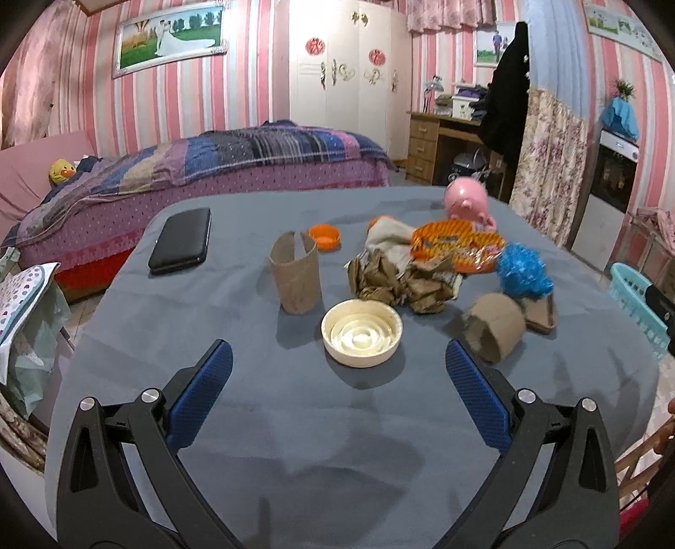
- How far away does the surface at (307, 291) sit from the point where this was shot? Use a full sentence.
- By my estimate, the surface at (307, 291) is 22.8cm from the camera.
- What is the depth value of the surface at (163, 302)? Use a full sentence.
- From where the picture was taken, the surface at (163, 302) is about 23.0cm away.
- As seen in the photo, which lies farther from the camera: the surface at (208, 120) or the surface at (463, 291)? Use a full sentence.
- Between the surface at (463, 291) and the surface at (208, 120), the one that lies farther from the camera is the surface at (208, 120).
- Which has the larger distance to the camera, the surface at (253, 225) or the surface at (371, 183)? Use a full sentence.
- Comparing the surface at (253, 225) with the surface at (371, 183), the object at greater depth is the surface at (371, 183).
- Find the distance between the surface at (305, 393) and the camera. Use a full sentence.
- Along the camera's viewing axis, the surface at (305, 393) is 16.5cm out.
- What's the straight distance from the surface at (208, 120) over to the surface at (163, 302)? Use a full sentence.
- Taking depth into account, the surface at (208, 120) and the surface at (163, 302) are 297.3cm apart.
